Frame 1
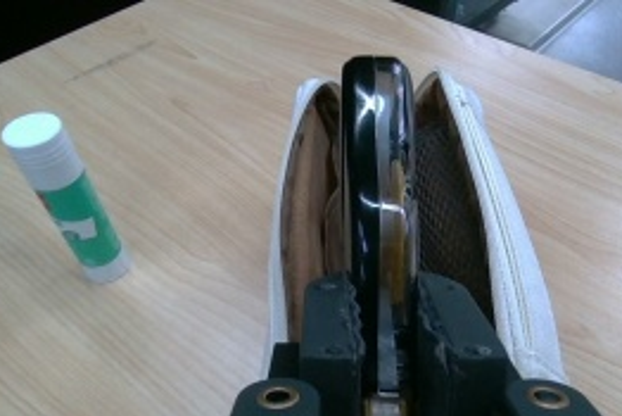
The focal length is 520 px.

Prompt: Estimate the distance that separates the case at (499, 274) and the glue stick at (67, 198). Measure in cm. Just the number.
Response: 20.3

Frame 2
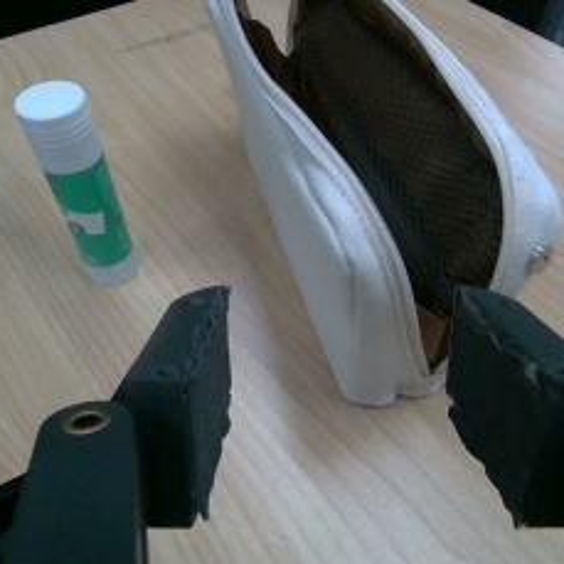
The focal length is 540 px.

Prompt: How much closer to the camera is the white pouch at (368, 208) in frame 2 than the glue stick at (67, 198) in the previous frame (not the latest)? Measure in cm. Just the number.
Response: 8.4

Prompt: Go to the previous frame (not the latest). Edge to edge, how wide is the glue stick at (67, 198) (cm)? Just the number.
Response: 2.3

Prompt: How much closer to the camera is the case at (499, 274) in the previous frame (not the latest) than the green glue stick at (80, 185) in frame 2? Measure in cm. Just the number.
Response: 6.4

